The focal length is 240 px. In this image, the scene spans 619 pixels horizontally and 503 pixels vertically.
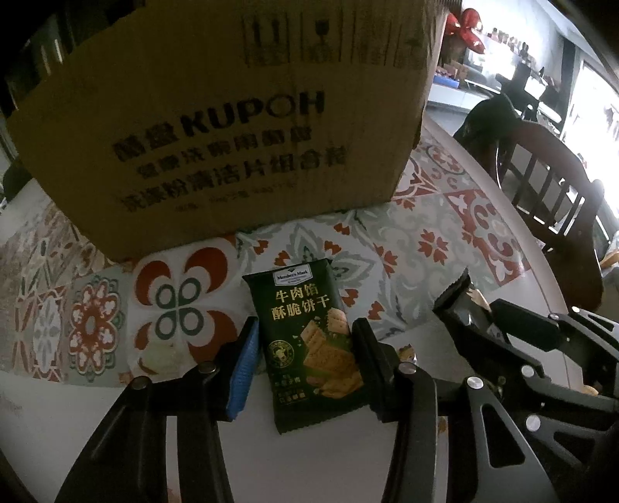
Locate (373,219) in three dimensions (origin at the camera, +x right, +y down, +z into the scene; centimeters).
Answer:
(4.9, -3.2, 16.9)

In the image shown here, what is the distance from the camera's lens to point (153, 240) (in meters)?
0.140

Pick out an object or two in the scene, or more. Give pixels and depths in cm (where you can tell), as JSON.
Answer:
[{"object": "black packet", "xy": [460, 306], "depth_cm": 11.1}, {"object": "white table", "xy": [77, 418]}, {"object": "green cracker packet", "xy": [298, 302], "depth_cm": 12.0}, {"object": "pale candy", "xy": [163, 356], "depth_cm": 12.0}, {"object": "cardboard box", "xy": [232, 128], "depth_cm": 9.1}]

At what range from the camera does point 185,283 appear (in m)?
0.145

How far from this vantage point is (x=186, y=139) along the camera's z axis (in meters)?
0.088

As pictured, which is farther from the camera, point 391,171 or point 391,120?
point 391,171

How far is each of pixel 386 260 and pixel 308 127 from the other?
9.7 cm

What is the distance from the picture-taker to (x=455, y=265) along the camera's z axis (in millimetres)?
150

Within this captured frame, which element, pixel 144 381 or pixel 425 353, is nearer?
pixel 144 381

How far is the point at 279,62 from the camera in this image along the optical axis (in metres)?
0.068

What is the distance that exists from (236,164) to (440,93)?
2.406 metres

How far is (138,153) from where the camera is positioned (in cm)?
8.3

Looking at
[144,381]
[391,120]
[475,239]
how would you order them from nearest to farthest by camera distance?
[144,381], [391,120], [475,239]

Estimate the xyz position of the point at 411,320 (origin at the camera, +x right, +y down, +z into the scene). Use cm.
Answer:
(6.4, 3.5, 13.2)

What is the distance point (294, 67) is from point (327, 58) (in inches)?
0.56

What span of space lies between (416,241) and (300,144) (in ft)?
0.348

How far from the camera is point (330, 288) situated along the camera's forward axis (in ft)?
0.405

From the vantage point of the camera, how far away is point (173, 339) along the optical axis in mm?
126
